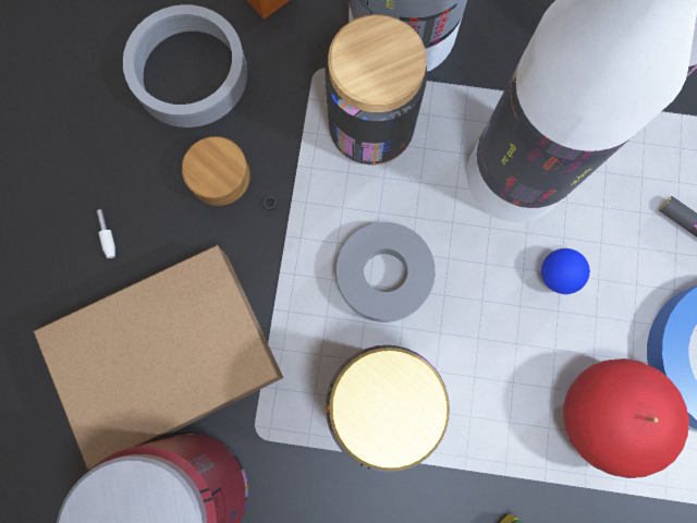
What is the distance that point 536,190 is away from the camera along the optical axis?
16.37 inches

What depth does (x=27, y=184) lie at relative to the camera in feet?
1.643

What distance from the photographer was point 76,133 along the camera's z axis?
1.670ft

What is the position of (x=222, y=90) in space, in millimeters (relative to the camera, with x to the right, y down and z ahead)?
(-96, -130, 490)

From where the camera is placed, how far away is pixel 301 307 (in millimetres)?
480

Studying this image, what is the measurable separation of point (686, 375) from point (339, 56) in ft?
1.050

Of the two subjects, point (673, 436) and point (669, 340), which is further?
point (669, 340)

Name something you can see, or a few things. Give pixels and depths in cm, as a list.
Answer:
- jar (387, 408): 35.6 cm
- ball (565, 270): 45.2 cm

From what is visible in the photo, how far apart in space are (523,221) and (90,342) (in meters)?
0.323

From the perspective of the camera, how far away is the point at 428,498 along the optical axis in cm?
45.5

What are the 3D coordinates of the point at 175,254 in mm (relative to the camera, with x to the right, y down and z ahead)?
(-131, -5, 490)

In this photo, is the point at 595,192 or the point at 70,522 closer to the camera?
the point at 70,522

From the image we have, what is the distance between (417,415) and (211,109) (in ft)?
0.924

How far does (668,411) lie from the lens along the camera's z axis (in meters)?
0.398

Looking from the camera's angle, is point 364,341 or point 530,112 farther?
point 364,341

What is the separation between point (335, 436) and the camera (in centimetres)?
37.1

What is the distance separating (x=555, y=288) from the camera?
1.511 feet

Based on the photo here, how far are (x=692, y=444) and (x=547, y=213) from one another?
0.194m
